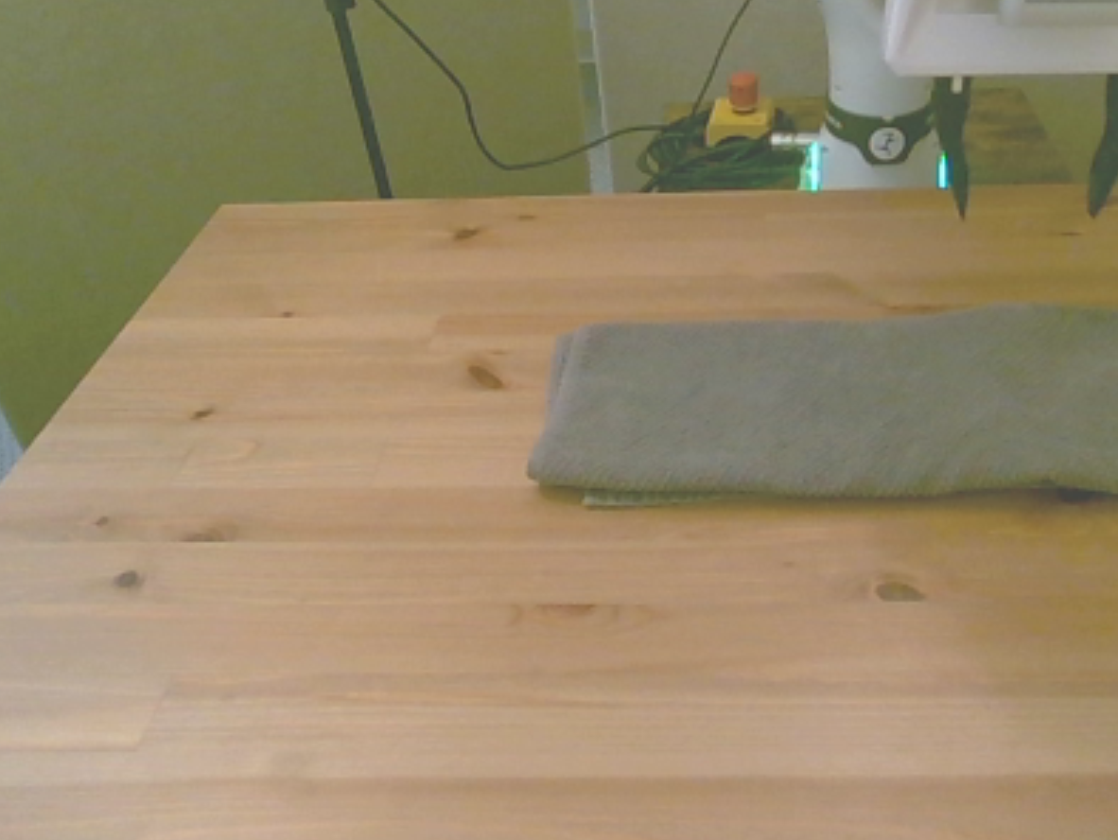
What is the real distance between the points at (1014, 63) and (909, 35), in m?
0.068
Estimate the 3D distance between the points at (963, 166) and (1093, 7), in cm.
12.4
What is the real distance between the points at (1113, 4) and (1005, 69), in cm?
7.2
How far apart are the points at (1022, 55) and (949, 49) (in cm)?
4.5
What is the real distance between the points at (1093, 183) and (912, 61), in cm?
15.2
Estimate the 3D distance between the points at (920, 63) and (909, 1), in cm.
4.1
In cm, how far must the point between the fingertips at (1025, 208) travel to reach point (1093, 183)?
4.6
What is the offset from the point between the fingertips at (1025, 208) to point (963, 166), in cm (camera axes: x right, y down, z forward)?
-4.7, -2.6, -2.4
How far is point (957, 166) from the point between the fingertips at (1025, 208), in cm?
6.2
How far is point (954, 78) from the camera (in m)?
0.697
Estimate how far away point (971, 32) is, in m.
0.678
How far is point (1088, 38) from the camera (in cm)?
67.7
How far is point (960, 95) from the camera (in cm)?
70.2
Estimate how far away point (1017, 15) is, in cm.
67.3
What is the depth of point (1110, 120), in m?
0.707
